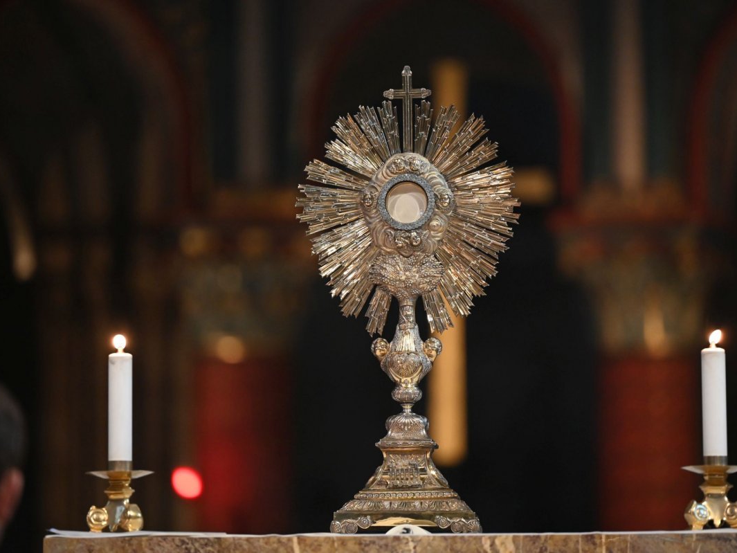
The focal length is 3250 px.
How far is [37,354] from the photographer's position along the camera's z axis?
16243mm

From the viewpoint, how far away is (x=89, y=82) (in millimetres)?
15882

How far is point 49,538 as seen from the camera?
6.09m

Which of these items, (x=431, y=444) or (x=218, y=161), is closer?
(x=431, y=444)

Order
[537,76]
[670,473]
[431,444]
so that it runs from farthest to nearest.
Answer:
[537,76] > [670,473] > [431,444]

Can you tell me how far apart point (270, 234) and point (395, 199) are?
797 centimetres

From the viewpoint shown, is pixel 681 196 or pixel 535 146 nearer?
pixel 681 196

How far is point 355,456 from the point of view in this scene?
17.5 metres

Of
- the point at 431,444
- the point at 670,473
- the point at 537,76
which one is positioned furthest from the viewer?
the point at 537,76

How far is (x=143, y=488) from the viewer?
15443 millimetres

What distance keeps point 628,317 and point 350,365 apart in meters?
3.84

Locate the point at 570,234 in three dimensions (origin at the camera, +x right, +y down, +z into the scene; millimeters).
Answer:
(893, -187, 14378)

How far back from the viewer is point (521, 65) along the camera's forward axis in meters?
17.0

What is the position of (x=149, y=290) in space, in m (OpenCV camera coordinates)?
(-1.08, 0.07, 16.05)

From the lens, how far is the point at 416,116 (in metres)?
6.56

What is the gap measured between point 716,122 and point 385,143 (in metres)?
8.29

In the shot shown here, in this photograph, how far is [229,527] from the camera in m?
14.1

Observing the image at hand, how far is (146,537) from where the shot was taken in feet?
19.9

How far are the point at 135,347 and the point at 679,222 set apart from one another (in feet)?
10.5

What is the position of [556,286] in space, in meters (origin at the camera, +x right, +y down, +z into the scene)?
(1.05, 0.06, 18.26)

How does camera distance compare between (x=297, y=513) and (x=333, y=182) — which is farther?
(x=297, y=513)

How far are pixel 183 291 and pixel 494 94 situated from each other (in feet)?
13.0

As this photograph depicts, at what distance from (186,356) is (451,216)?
859 cm
